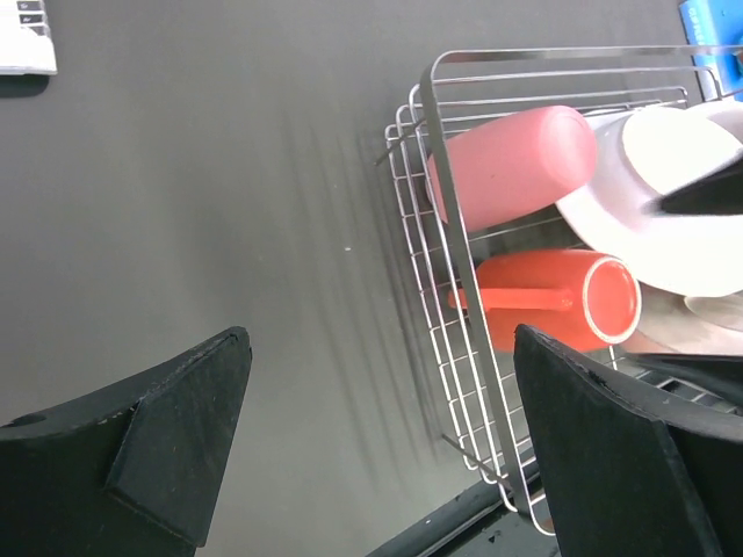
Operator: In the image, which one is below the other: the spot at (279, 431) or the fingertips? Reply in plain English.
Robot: In the image, the spot at (279, 431) is below the fingertips.
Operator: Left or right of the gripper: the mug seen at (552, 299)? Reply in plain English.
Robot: Right for the mug seen at (552, 299).
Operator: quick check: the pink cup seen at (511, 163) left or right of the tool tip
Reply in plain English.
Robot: It's right for the pink cup seen at (511, 163).
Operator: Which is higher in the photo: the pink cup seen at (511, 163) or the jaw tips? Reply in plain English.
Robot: The pink cup seen at (511, 163) is higher in the photo.
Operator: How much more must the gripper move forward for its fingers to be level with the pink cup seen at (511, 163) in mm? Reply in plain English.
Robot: Around 159mm forward.
